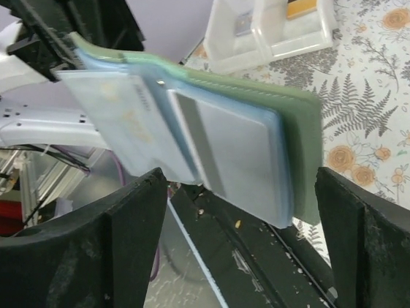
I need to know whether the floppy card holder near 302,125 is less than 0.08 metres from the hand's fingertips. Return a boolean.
true
